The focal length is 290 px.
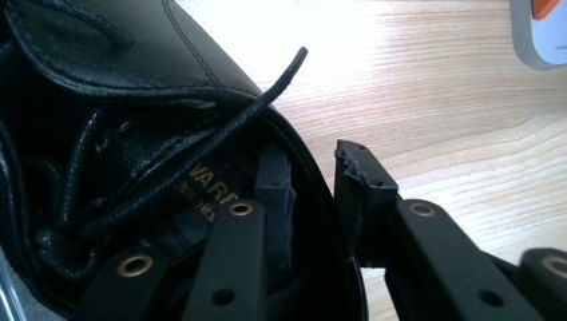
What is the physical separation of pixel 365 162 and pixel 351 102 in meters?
0.090

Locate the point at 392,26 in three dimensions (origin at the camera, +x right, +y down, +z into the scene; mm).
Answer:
(65, -80, 172)

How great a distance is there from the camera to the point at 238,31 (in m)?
0.160

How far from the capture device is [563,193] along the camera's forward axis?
21.0 centimetres

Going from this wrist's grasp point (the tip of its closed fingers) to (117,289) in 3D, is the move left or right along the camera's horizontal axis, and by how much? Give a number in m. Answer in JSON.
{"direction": "left", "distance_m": 0.041}

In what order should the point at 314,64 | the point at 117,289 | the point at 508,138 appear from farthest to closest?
the point at 508,138 > the point at 314,64 > the point at 117,289

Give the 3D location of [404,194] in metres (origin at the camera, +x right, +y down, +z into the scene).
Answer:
(0.079, 0.022, 0.190)

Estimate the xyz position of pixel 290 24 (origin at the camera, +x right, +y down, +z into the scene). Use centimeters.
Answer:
(0.4, -7.7, 16.3)

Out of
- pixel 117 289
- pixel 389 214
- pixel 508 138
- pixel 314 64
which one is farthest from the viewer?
pixel 508 138

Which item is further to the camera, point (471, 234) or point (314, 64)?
point (471, 234)

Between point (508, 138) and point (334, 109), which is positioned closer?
point (334, 109)

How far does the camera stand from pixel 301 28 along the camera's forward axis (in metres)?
0.164

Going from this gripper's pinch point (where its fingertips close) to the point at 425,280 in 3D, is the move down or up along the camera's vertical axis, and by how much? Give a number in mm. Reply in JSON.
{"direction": "down", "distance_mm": 22}

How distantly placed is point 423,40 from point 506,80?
66mm

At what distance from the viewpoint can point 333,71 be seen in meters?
0.170

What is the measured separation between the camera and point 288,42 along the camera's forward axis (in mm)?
165

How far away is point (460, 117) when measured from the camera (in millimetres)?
188

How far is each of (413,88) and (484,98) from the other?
0.052 m

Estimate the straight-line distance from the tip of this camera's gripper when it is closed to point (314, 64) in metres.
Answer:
0.081

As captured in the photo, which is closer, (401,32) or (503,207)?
(401,32)

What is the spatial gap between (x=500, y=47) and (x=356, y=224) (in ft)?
0.591

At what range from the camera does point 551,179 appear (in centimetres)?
20.7

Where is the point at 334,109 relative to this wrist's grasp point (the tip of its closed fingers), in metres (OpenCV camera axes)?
(0.021, -0.033, 0.062)

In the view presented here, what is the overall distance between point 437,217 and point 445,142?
138 mm

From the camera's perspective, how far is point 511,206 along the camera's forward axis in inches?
8.06

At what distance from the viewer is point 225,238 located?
2.55 inches

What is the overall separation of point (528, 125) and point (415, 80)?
0.301 ft
